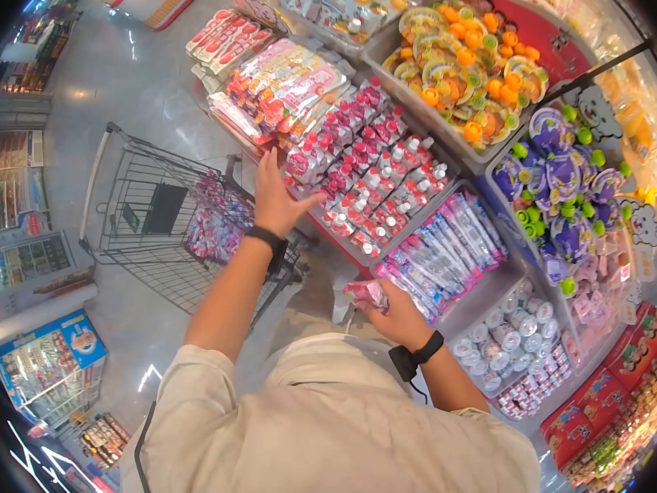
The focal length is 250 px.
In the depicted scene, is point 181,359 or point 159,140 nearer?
point 181,359

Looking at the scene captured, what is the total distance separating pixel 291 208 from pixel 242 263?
0.132 meters

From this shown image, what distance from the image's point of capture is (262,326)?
1.466 meters

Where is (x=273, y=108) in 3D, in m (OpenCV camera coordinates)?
(-0.118, -0.297, 0.474)

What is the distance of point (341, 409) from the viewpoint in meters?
0.253

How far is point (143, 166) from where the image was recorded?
649 mm

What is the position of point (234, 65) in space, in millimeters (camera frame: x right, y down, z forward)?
(-253, -484, 512)

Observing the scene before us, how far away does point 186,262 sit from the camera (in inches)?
39.49

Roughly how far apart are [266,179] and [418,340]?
38.5 centimetres

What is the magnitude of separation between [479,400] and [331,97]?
0.669 metres

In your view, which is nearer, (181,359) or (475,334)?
(181,359)

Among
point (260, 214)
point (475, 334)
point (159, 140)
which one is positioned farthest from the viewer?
point (159, 140)

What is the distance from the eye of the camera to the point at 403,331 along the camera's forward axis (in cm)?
39.3

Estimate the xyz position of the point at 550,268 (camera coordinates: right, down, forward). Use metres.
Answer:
(0.423, 0.042, 0.339)

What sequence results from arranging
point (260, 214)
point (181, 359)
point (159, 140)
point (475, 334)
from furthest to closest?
point (159, 140), point (475, 334), point (260, 214), point (181, 359)

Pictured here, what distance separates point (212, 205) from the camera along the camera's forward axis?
3.112ft

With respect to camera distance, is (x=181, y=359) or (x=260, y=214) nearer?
(x=181, y=359)

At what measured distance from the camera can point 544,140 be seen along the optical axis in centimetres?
30.2

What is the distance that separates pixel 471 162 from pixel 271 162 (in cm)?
43.2

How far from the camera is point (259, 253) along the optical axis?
15.90 inches

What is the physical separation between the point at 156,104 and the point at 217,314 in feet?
6.464

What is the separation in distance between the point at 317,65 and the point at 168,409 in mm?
643

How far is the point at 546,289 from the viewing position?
47.3 cm
